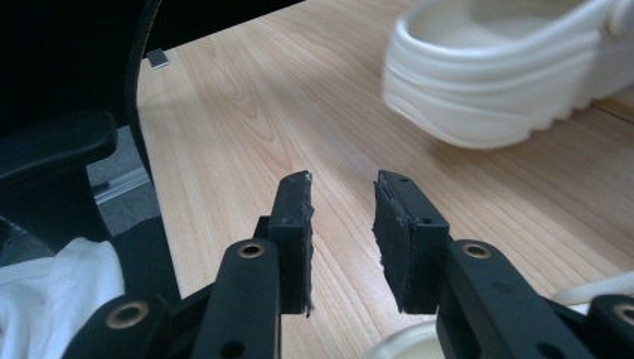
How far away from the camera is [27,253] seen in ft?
3.550

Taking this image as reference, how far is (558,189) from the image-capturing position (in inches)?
7.94

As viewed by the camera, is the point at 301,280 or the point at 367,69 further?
the point at 367,69

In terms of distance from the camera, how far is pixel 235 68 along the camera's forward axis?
14.49 inches

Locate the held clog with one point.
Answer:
(516, 83)

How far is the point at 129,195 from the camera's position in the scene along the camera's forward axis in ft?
3.820

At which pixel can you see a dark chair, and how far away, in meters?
[51,157], 0.332 meters

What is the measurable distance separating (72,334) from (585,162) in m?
0.378

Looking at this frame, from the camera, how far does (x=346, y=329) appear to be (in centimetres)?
16.7

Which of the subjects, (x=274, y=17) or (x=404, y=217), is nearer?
(x=404, y=217)

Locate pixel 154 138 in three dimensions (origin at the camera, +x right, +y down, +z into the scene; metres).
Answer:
(-0.152, -0.038, 0.304)

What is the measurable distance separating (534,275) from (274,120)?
0.222 metres

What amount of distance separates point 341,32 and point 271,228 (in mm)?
365

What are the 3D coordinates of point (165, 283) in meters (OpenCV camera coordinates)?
(-0.132, 0.091, 0.282)

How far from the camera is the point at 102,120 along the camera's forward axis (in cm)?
37.5

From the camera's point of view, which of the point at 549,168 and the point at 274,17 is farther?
the point at 274,17

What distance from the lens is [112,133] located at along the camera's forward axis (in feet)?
1.222

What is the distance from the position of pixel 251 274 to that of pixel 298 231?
0.016 meters

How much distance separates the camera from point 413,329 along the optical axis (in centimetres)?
11.2
